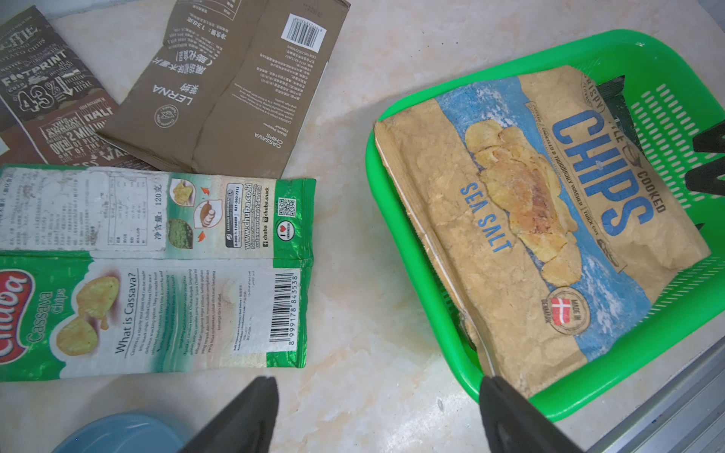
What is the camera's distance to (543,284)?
183 mm

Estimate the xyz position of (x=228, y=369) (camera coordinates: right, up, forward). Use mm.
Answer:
(-137, -119, 244)

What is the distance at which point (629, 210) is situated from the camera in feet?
0.70

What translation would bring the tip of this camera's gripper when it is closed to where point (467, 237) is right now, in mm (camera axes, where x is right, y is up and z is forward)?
(72, 50, 93)

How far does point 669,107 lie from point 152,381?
597 millimetres

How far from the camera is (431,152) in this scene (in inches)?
7.96

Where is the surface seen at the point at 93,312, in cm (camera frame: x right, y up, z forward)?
(-25.2, -6.3, 23.0)

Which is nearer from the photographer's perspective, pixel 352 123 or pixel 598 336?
pixel 598 336

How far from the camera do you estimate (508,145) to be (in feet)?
0.66

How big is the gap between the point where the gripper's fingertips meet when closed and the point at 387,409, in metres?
0.19

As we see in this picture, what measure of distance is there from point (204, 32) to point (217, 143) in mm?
121

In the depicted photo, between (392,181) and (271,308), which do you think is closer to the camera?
(392,181)

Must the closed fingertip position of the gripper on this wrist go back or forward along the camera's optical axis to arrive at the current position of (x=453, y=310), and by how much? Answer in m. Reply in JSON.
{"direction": "forward", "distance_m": 0.103}

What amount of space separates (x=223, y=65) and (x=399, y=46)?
0.737ft

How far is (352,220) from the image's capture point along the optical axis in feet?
0.96

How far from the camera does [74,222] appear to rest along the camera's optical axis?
0.23 metres

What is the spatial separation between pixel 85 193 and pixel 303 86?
9.15 inches

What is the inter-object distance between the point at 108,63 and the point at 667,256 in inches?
23.66

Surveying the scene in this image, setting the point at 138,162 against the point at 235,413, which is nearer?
the point at 235,413

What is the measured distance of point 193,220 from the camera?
0.815 ft

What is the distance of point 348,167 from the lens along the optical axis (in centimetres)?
30.4

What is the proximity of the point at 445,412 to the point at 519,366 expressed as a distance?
121 millimetres

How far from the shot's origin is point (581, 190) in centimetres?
21.3

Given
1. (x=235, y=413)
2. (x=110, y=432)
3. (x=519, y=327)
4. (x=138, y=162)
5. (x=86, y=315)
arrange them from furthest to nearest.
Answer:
(x=138, y=162)
(x=86, y=315)
(x=110, y=432)
(x=519, y=327)
(x=235, y=413)

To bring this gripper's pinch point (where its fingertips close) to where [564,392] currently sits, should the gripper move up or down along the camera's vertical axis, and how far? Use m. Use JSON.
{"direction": "down", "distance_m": 0.056}

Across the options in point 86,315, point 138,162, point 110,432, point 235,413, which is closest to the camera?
point 235,413

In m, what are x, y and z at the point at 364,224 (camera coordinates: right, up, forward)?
(-0.006, 0.013, 0.292)
